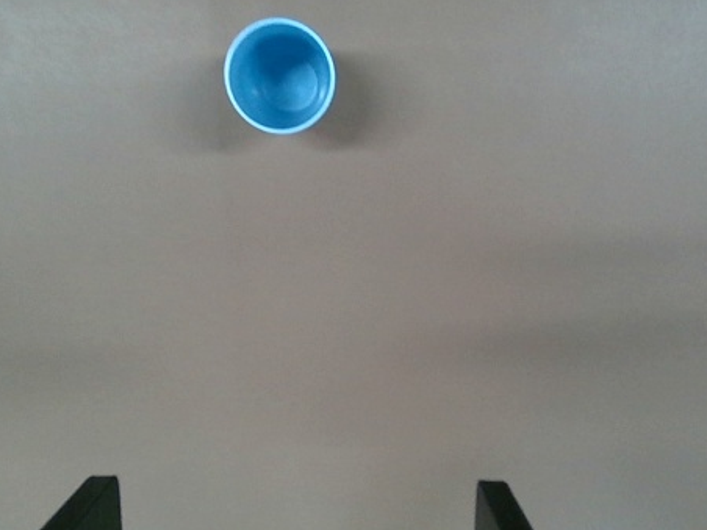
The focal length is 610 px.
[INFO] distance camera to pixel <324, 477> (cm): 62.8
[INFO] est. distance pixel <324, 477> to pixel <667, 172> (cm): 44.9
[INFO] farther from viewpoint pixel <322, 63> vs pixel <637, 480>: pixel <637, 480>
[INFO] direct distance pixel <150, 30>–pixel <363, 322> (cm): 32.5
